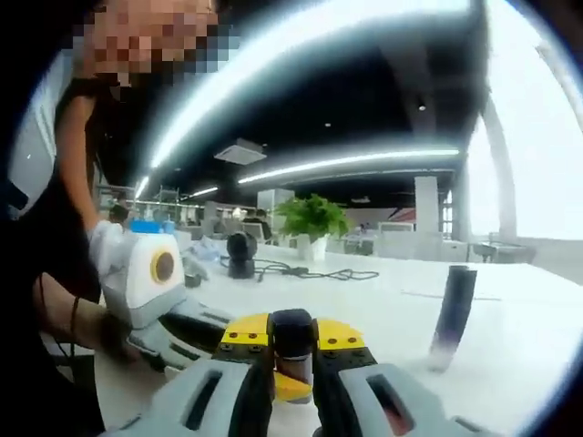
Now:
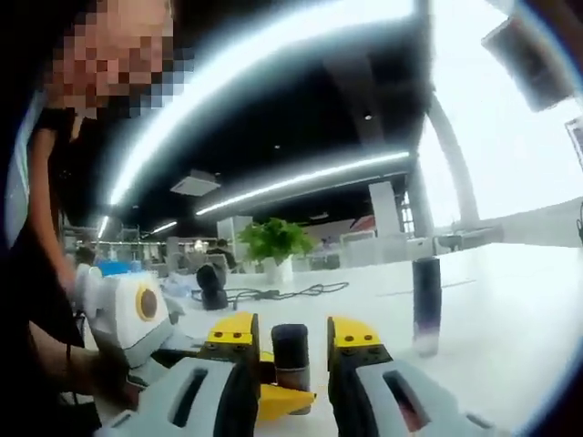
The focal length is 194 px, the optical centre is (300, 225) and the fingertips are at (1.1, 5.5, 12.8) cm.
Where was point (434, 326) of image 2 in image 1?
[453, 341]
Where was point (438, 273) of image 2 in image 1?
[472, 287]
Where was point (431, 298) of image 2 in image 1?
[457, 313]
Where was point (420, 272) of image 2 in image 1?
[455, 280]
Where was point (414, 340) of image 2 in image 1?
[431, 349]
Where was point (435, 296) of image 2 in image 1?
[462, 312]
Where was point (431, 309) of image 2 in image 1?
[453, 327]
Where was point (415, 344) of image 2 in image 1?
[431, 355]
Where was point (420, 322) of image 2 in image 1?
[441, 333]
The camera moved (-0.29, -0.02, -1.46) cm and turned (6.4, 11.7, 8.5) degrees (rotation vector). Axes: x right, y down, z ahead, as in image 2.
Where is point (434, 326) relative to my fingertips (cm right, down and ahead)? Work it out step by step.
Same point in image 1: (453, 341)
Lens distortion: too large to triangulate
Depth by eye: about 15.7 cm
Right of the camera: about 15.1 cm
Down from the camera: about 11.5 cm
From the fingertips = (right, down, depth) - fingertips = (15.1, 11.5, 15.7) - (1.1, 5.5, 12.8) = (14.0, 6.0, 2.9) cm
Between the fingers? no
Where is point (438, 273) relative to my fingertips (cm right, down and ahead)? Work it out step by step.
Same point in image 1: (472, 287)
Lens distortion: too large to triangulate
Depth by eye: about 16.6 cm
Right of the camera: about 15.0 cm
Down from the camera: about 5.3 cm
From the fingertips = (right, down, depth) - fingertips = (15.0, 5.3, 16.6) - (1.1, 5.5, 12.8) = (13.9, -0.2, 3.8) cm
Between the fingers? no
